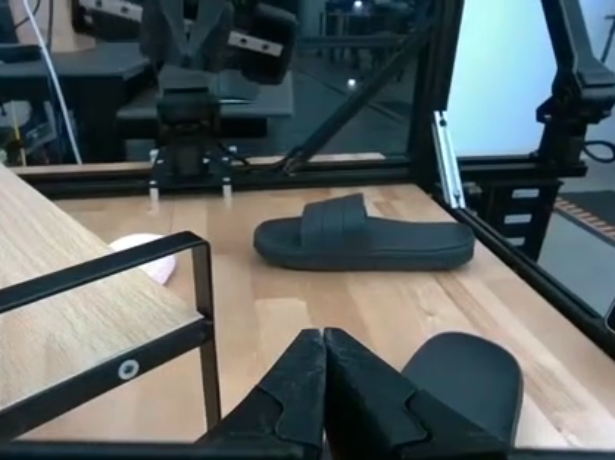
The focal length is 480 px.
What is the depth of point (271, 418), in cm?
6.5
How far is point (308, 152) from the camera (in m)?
0.727
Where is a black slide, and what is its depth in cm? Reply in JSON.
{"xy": [336, 240], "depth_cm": 49.1}
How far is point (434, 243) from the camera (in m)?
0.505
